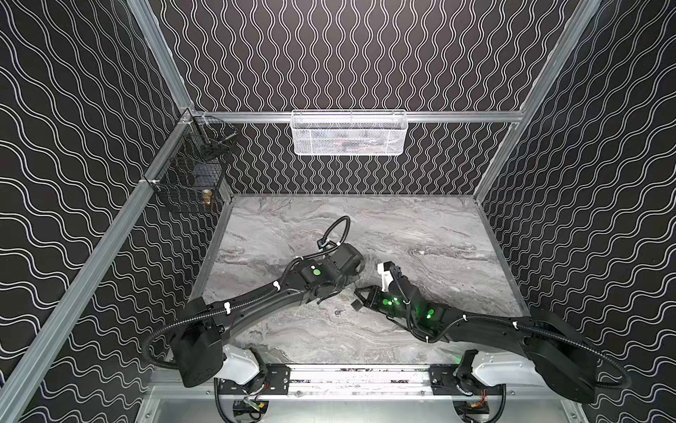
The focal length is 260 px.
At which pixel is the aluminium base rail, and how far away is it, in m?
(344, 381), 0.769 m
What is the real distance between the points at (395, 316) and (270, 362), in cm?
41.0
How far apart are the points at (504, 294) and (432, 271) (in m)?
0.251
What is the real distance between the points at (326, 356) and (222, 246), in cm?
58.4
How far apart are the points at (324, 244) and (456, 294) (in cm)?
53.6
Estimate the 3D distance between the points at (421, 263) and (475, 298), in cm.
21.2
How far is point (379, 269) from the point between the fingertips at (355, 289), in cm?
10.2
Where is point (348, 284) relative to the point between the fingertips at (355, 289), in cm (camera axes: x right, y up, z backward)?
-2.6, 3.7, 9.6
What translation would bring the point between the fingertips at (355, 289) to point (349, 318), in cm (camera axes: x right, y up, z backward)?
-1.5, -11.2, -6.3
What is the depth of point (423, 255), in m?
1.028
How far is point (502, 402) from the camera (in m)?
0.711
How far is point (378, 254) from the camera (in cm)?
101.8
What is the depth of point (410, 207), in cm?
118.8
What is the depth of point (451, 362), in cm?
79.1
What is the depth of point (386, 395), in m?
0.743
